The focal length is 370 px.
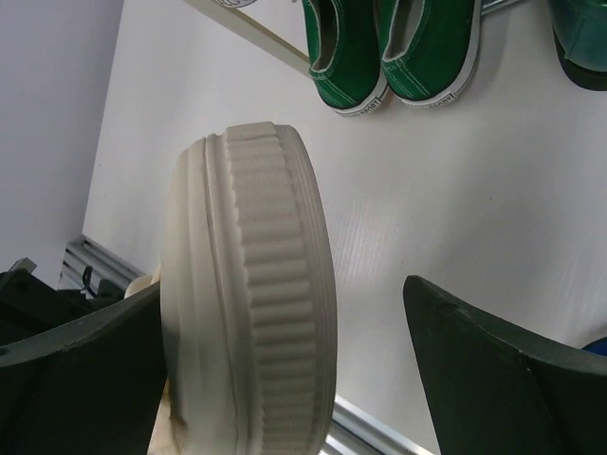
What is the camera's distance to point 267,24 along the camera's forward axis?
1.548 ft

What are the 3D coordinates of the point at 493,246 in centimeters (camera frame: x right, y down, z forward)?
(15.1, 1.3, 29.3)

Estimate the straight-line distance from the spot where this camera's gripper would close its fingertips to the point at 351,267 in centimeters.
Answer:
22.8

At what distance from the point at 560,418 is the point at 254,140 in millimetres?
95

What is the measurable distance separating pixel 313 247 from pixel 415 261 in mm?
253

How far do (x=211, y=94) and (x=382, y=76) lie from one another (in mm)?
307

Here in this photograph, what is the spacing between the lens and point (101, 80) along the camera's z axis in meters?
0.789

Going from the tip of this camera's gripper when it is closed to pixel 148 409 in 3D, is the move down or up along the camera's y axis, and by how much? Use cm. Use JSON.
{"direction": "down", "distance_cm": 3.3}

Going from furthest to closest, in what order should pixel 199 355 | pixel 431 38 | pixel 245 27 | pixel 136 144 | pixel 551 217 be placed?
pixel 136 144
pixel 245 27
pixel 551 217
pixel 431 38
pixel 199 355

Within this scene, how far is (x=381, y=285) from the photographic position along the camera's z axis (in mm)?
349

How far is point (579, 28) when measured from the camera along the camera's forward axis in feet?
0.669

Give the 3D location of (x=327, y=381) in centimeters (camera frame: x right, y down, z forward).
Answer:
(0.7, 4.1, 10.2)

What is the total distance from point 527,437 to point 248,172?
87 millimetres

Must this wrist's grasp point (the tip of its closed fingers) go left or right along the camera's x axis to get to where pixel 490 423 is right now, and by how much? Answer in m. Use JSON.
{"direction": "right", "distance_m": 0.045}

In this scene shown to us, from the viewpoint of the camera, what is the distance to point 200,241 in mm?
100

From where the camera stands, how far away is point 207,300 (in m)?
0.097

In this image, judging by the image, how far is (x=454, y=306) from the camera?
10.6cm

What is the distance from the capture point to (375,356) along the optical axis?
0.348 metres

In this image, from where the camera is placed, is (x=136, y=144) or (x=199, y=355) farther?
(x=136, y=144)

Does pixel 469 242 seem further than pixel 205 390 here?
Yes

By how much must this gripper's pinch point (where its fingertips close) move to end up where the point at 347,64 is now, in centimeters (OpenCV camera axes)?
(3.8, -14.8, 13.5)

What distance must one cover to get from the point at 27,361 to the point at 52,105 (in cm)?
85.6

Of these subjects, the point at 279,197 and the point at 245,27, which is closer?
the point at 279,197

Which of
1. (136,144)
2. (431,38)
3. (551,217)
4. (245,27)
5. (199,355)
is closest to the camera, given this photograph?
(199,355)

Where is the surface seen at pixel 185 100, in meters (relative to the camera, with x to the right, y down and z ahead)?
(-0.183, -0.203, 0.575)

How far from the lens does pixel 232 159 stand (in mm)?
106

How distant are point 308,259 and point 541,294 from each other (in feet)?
0.813
